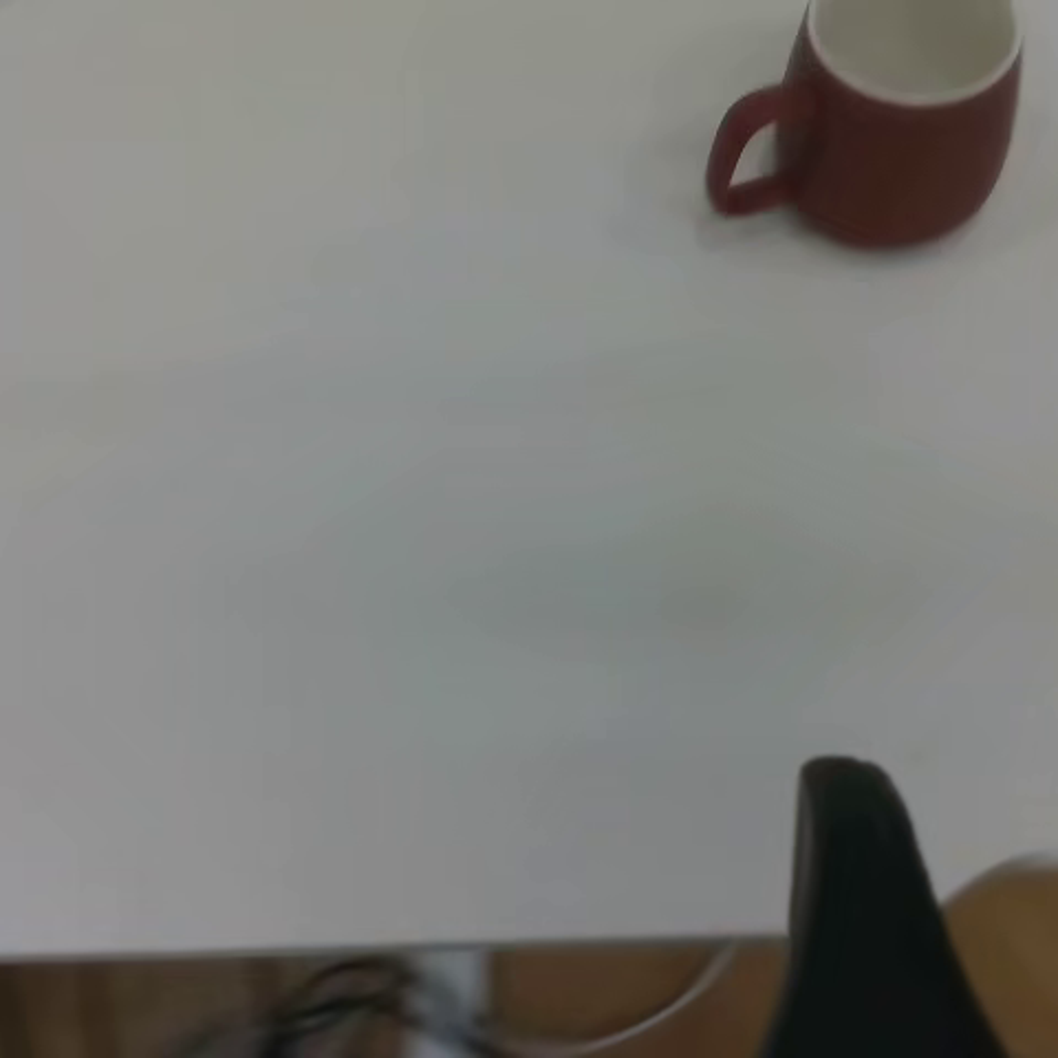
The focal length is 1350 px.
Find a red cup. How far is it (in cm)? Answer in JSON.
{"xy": [891, 109], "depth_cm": 47.3}
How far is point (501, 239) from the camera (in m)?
0.56
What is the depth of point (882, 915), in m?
0.10
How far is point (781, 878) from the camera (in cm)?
44.2
